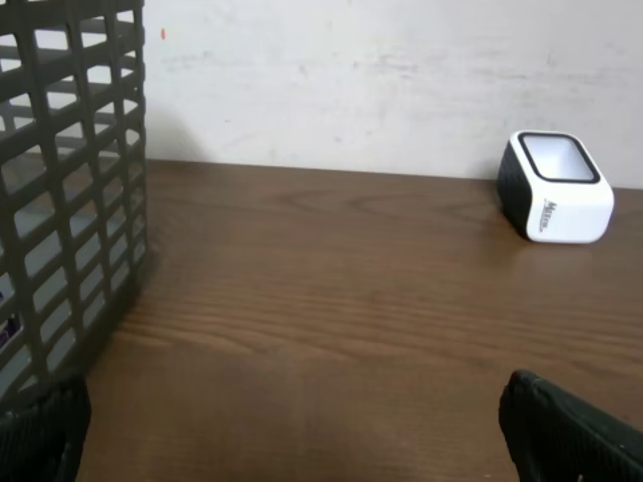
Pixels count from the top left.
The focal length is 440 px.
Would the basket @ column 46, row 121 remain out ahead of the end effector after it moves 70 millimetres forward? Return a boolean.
True
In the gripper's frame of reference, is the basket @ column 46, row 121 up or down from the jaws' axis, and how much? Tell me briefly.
You'd move 1.4 inches up.
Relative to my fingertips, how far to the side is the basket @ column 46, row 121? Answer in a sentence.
Compared with the fingertips, the basket @ column 46, row 121 sits off to the side by 4.4 inches to the left.
